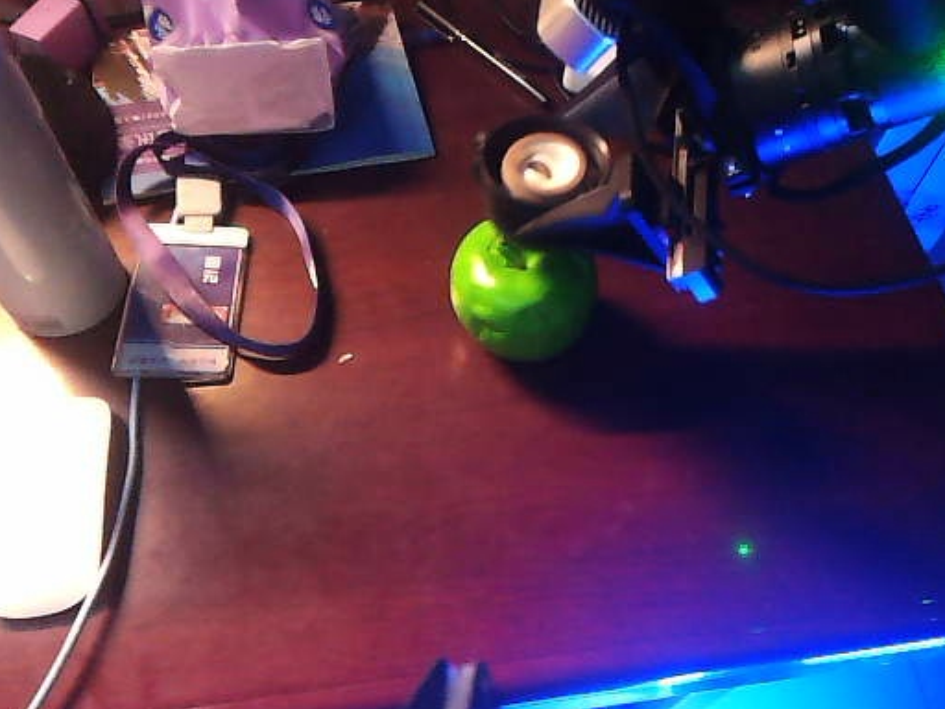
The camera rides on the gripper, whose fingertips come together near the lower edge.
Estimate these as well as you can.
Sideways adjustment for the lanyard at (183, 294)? left: 19.8 centimetres
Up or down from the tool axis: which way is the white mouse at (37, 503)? down
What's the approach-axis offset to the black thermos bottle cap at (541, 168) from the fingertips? approx. 32.7 centimetres
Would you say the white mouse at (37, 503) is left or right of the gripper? left
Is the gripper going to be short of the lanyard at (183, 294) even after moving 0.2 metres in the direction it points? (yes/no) yes
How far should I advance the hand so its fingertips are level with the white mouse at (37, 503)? approx. 25.1 centimetres
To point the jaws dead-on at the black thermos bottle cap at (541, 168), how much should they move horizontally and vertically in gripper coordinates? right: 0.7 centimetres, down: 4.4 centimetres
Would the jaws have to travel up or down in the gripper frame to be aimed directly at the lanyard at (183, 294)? down
